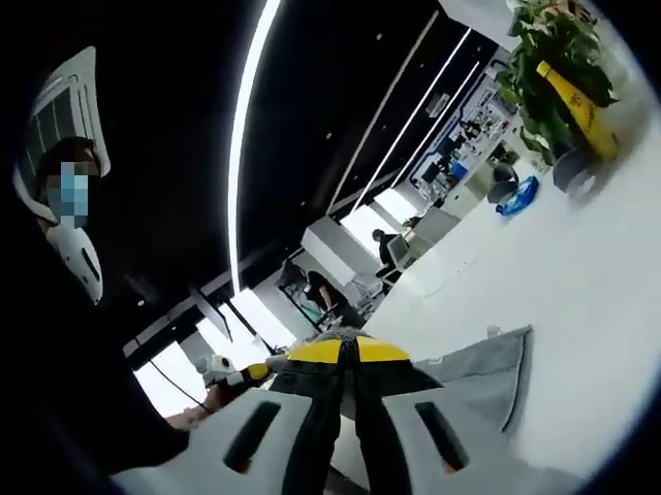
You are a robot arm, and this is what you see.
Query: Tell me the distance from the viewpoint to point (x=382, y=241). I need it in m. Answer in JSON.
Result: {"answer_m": 3.035}
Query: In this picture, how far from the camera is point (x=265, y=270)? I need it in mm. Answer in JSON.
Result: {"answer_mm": 5160}
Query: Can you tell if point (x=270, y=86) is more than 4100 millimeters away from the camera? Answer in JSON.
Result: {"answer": false}
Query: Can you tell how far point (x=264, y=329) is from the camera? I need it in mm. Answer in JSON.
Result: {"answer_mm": 4359}
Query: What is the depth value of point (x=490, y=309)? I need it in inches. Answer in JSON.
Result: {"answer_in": 12.1}
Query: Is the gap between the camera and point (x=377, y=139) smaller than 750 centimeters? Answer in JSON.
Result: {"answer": true}
